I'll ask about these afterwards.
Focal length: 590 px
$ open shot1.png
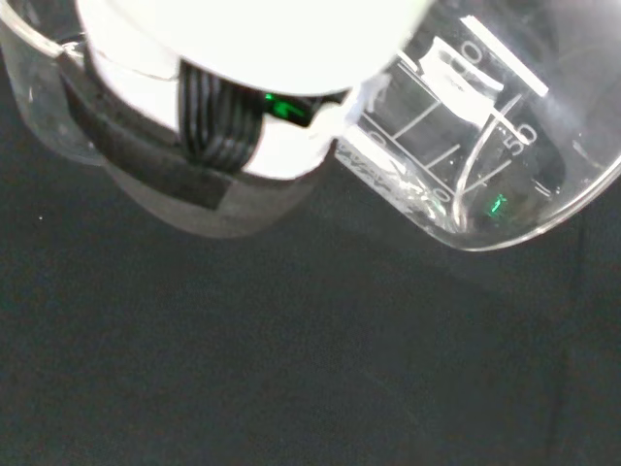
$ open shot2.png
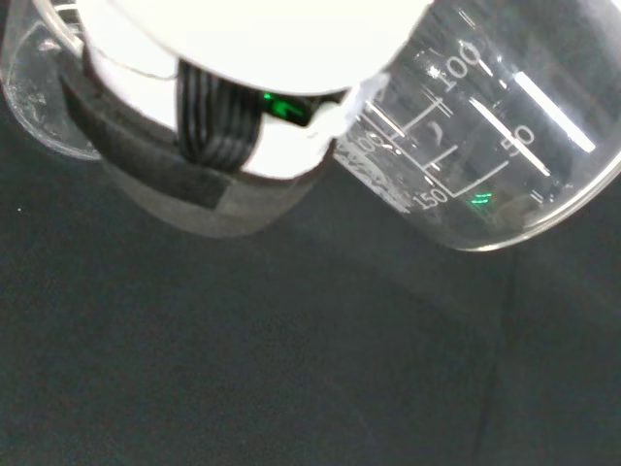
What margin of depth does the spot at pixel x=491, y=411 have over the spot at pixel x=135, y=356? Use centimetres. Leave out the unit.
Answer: 10.6
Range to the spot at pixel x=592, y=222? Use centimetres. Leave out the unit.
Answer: 42.5
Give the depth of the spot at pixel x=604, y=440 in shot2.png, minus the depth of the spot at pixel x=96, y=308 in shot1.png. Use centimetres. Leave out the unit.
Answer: 16.8
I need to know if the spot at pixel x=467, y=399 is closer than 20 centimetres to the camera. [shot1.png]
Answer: nope
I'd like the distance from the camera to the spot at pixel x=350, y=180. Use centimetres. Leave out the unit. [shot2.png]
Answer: 31.3
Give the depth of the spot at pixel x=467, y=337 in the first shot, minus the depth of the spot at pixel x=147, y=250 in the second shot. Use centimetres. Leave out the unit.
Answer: 4.7
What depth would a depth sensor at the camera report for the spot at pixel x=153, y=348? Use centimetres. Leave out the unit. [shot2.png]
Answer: 24.7
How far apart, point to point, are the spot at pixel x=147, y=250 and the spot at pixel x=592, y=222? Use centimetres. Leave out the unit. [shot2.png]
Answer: 32.0
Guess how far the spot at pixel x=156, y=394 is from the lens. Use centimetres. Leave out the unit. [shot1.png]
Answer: 23.7
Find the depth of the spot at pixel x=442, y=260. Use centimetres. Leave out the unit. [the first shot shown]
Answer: 30.0
